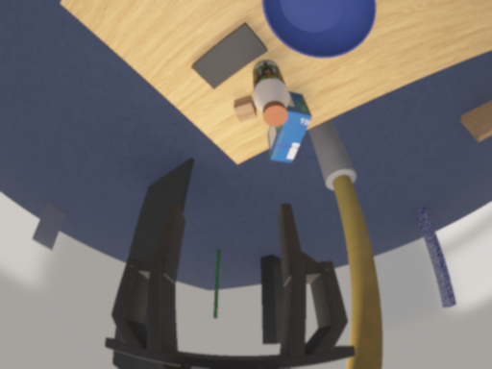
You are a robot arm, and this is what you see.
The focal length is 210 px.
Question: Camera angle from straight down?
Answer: 51 degrees

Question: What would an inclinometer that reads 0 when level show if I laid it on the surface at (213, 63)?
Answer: 0 degrees

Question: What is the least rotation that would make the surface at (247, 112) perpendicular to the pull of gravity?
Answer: 0 degrees

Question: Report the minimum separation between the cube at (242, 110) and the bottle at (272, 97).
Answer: 0.029 m

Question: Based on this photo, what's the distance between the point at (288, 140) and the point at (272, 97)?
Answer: 0.127 m

